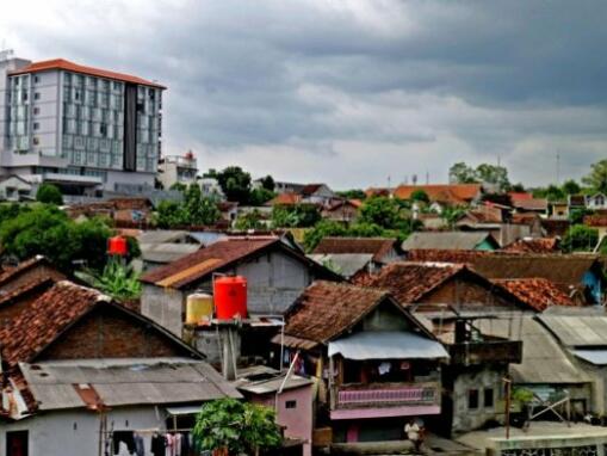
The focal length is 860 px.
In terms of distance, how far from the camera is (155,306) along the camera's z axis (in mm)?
28229

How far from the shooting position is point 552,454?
1380 centimetres

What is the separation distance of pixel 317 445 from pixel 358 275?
21.0 meters

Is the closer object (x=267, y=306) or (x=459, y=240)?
(x=267, y=306)

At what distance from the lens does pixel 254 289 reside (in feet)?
86.7

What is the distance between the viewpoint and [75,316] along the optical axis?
19.5m

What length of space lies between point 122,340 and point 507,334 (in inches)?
498

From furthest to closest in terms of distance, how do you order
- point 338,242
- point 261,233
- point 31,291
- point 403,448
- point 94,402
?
1. point 338,242
2. point 261,233
3. point 31,291
4. point 403,448
5. point 94,402

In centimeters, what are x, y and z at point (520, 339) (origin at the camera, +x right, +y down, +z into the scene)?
(663, 341, 2666)

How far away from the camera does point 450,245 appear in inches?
2471

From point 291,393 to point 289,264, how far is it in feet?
24.5

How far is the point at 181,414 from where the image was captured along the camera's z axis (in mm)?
18104

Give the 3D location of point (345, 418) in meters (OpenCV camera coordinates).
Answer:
(1.04, 4.75, 21.62)

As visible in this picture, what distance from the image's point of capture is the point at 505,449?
1375 cm

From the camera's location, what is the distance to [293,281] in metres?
27.1

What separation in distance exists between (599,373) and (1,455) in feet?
56.4

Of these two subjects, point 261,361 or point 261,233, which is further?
point 261,233

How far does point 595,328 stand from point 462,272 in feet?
16.8

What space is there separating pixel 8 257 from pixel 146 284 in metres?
28.6

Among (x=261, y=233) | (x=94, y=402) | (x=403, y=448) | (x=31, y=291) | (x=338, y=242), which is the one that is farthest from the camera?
(x=338, y=242)

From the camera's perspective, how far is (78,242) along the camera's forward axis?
51.8 m

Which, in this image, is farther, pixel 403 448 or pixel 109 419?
pixel 403 448

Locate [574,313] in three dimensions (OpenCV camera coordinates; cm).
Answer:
(901, 284, 2914)
